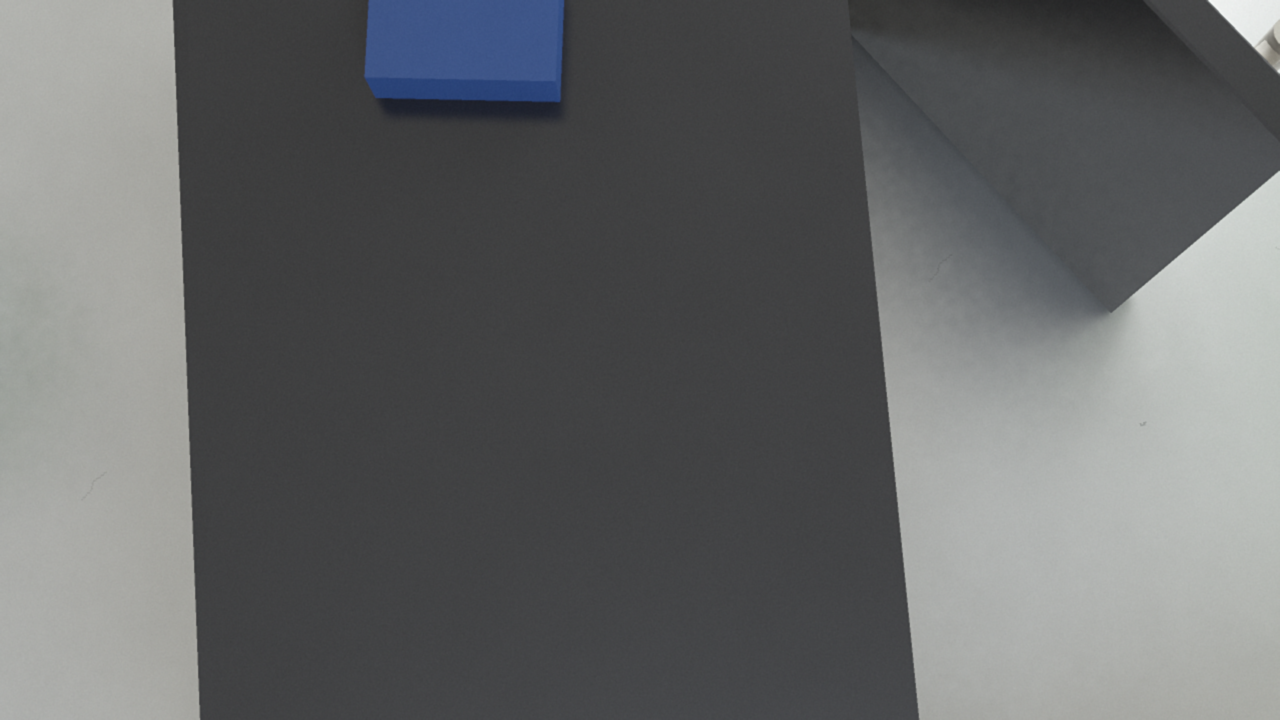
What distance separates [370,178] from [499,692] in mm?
149

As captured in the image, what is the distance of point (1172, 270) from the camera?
2.520ft

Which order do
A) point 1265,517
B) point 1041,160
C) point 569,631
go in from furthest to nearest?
point 1265,517, point 1041,160, point 569,631

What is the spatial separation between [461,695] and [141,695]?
0.283 m

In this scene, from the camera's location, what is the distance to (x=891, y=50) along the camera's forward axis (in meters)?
0.757

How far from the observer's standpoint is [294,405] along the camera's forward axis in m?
0.527

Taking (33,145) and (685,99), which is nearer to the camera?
(685,99)

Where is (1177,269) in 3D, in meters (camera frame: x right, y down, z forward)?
(0.218, -0.037, 0.768)

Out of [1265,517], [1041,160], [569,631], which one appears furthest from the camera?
[1265,517]

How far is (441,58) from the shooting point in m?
0.523

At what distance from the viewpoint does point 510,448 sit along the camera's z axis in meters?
0.524

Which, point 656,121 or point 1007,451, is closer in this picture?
point 656,121

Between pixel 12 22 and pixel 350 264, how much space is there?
340mm

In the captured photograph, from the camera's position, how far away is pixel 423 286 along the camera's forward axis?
532mm

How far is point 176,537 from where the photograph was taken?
760mm

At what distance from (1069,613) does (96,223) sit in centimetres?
42.5

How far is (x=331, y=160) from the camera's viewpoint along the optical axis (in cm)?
53.8

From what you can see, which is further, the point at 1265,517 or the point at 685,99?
the point at 1265,517

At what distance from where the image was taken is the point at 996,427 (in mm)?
759

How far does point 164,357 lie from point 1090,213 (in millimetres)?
371

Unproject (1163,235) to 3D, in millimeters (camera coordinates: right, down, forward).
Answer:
(181, -43, 656)

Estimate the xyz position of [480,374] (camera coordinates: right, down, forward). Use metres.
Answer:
(-0.044, 0.004, 0.527)

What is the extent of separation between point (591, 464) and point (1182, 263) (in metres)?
0.346
